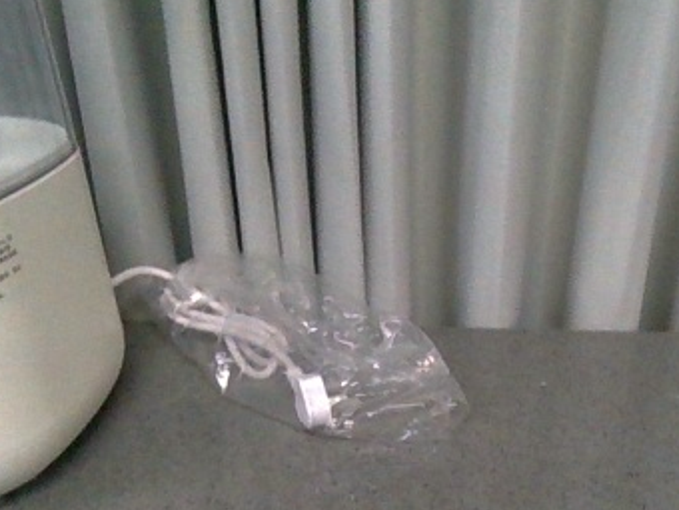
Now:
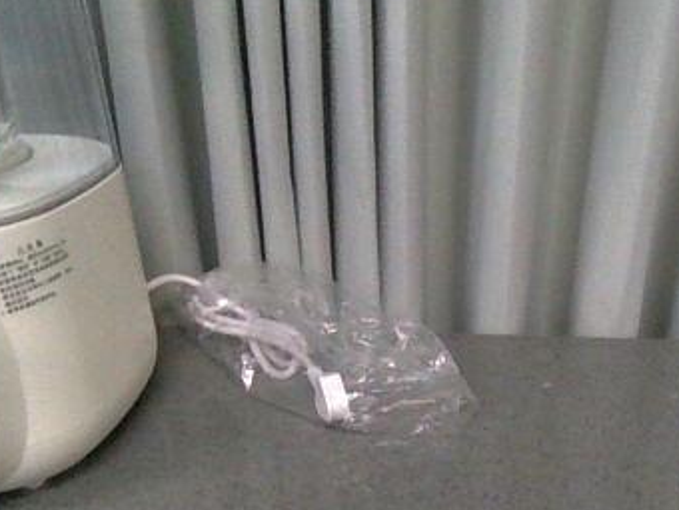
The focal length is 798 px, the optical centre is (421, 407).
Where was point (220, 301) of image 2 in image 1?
[194, 294]
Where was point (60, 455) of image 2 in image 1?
[15, 470]
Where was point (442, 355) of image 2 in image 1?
[430, 354]
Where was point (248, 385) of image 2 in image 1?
[224, 386]
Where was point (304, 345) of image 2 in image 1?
[283, 343]
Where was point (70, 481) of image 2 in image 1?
[28, 495]
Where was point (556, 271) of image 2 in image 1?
[552, 261]
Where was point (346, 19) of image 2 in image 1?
out of view
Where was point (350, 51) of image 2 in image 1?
[330, 24]
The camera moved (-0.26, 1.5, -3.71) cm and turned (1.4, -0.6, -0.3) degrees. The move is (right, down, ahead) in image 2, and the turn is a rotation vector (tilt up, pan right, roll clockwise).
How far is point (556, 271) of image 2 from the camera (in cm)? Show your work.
Match in image 1: (552, 261)
Lens distortion: small
Corrected for the turn = (552, 261) rotated by (-1.4, 0.6, 0.3) degrees = (561, 282)
Shift in y = 282 − 271 = 11 px
Pixels from centre = 282 − 407 = -125 px
Depth = (focal length × move down − pixels from centre × move ahead) / shift = (798 × 1.5 − (-125) × (-3.71)) / 11 = (1197 − 463.75) / 11 = 733.25 / 11 = 66.7 cm
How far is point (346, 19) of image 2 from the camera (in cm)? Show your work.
Match in image 1: out of view, so can't triangulate
Estimated depth ≈ 53.6 cm
